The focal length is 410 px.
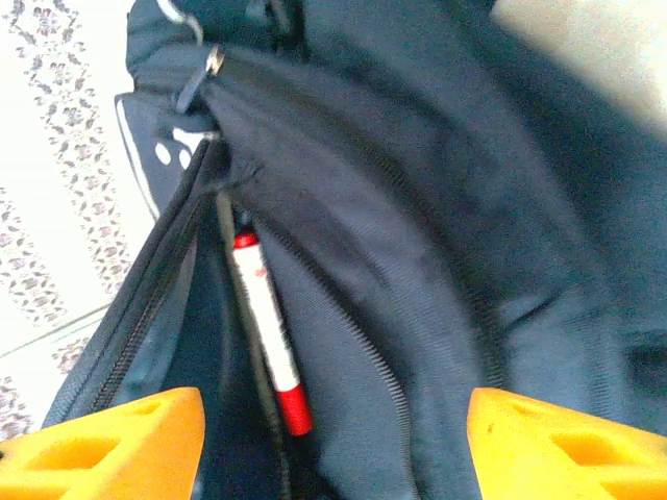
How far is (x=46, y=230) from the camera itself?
0.624 m

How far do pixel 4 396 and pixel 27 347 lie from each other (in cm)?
9.0

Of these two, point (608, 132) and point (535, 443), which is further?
point (608, 132)

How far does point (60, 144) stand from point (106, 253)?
10.33 inches

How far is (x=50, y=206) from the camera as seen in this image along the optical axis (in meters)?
0.596

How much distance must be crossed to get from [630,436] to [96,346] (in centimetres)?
14.6

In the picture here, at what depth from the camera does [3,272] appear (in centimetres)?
63.1

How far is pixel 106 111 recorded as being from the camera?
542 millimetres

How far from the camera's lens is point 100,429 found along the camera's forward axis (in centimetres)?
7.0

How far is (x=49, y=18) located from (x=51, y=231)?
32.8cm

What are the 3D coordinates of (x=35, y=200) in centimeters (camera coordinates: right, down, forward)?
(-42.1, -7.6, 57.3)

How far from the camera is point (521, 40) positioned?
16.3 cm

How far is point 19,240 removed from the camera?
23.77 inches

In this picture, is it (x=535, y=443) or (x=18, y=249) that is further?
(x=18, y=249)

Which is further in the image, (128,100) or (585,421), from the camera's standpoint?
(128,100)

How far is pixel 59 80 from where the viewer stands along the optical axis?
0.475 meters

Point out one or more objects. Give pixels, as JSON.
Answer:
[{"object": "marker pen", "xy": [267, 329]}]

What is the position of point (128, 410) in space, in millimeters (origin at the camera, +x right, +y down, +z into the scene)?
(-39, 30, 77)
